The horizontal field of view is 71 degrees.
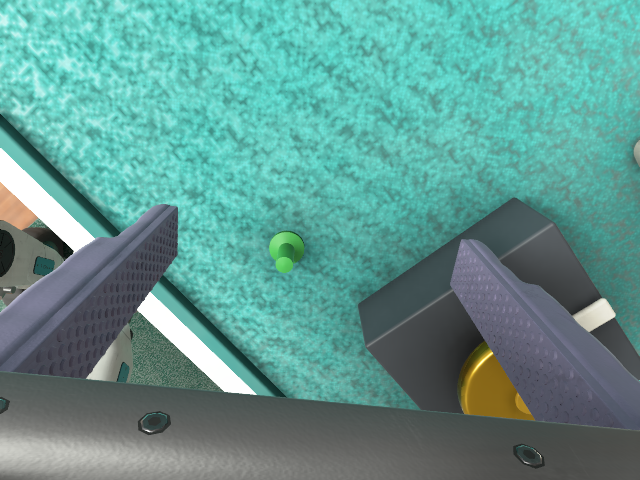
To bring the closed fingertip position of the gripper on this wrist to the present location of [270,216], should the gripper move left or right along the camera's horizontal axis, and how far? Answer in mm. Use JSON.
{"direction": "left", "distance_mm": 30}

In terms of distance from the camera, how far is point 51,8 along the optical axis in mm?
236

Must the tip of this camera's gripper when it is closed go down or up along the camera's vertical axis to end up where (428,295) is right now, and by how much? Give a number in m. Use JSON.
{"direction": "down", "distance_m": 0.028}

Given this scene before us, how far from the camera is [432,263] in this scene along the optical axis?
27.5cm

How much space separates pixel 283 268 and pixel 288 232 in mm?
29

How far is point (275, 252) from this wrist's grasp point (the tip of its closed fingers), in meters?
0.078

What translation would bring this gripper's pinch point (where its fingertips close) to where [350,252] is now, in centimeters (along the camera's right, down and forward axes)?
(2.0, 0.5, 7.8)

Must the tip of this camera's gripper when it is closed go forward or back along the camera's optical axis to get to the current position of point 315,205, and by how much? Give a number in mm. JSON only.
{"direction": "forward", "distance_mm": 67}

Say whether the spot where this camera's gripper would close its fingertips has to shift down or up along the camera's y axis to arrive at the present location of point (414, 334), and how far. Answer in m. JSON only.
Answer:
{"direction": "down", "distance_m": 0.049}

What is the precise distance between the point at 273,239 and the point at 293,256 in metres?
0.021

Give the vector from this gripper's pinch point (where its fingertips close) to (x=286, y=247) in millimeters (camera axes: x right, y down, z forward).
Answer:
(-20, 1, 62)

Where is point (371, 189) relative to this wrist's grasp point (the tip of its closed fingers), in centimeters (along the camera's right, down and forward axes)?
(3.2, -3.4, 6.4)

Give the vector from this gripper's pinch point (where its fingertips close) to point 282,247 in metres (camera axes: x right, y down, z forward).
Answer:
(-0.022, 0.001, 0.063)

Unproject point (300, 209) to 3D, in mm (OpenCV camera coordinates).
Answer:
(-12, -19, 276)

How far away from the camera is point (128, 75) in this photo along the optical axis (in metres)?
0.248

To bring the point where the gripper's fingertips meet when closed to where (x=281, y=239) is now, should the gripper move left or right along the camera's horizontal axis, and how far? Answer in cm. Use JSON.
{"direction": "left", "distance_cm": 2.3}

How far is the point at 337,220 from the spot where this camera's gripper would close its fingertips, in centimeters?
7.3

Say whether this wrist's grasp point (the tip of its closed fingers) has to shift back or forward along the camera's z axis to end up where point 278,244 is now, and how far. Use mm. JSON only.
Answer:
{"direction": "forward", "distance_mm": 70}

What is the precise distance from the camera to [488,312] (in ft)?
0.560
